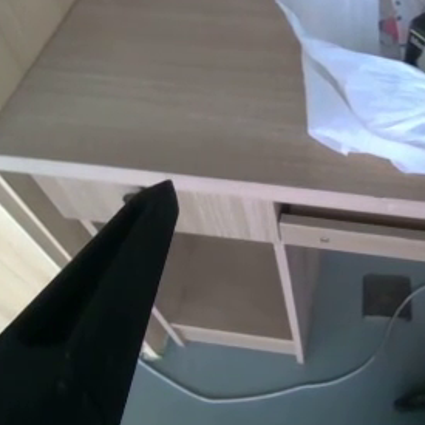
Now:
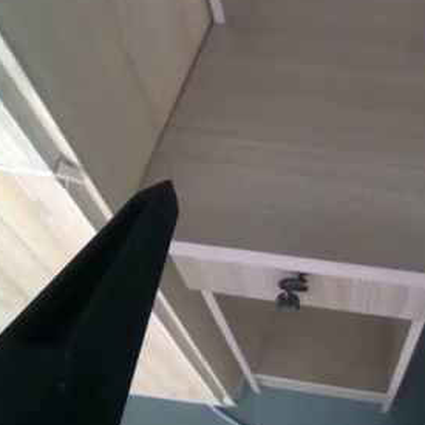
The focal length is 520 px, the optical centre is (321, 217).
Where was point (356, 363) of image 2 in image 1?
[269, 314]
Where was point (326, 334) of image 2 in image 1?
[243, 288]
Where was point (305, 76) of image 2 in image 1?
[169, 22]
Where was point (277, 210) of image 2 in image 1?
[119, 132]
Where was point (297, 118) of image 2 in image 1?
[154, 57]
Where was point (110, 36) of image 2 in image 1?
out of view
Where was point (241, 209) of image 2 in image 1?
[88, 131]
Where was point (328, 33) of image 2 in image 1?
out of view
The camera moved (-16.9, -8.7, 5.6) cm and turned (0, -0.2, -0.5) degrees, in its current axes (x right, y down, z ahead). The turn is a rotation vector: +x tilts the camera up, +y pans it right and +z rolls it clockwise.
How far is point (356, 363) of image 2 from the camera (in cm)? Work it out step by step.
Same point in image 1: (269, 314)
Lens distortion: small
Corrected for the turn = (269, 314) rotated by (0, 0.2, 0.5) degrees = (270, 314)
Shift in x = 270 - 356 = -86 px
Pixels from centre = 270 - 321 = -51 px
Depth = (focal length × move right - pixels from centre × move ahead) / shift = (520 × (-16.9) - (-51) × 5.6) / (-86) = (-8788 - (-285.6)) / (-86) = -8502.4 / (-86) = 98.9 cm
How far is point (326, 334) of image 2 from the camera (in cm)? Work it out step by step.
Same point in image 1: (243, 288)
Lens distortion: small
Corrected for the turn = (243, 288) rotated by (0, 0.2, 0.5) degrees = (244, 287)
Shift in x = 244 - 326 = -82 px
Pixels from centre = 244 - 321 = -77 px
Depth = (focal length × move right - pixels from centre × move ahead) / shift = (520 × (-16.9) - (-77) × 5.6) / (-82) = (-8788 - (-431.2)) / (-82) = -8356.8 / (-82) = 101.9 cm
